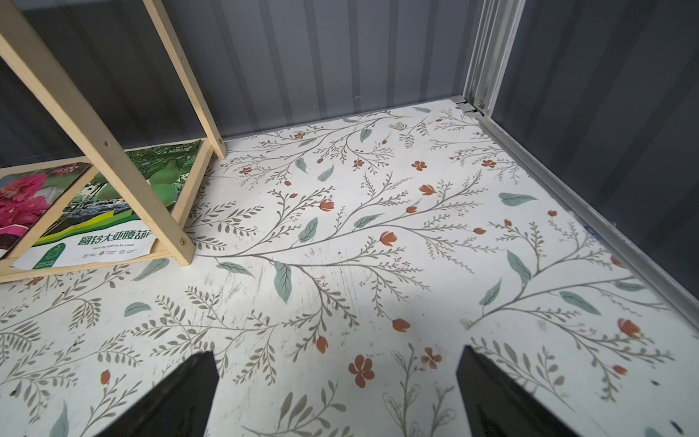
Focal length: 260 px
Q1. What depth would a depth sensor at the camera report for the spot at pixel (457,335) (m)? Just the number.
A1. 0.187

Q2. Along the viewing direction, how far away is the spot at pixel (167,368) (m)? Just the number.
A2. 0.183

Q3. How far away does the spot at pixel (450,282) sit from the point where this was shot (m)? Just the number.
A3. 0.213

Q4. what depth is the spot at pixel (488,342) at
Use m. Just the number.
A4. 0.182

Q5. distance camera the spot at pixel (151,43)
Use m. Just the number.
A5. 0.339

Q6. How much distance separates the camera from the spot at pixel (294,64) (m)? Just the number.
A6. 0.386

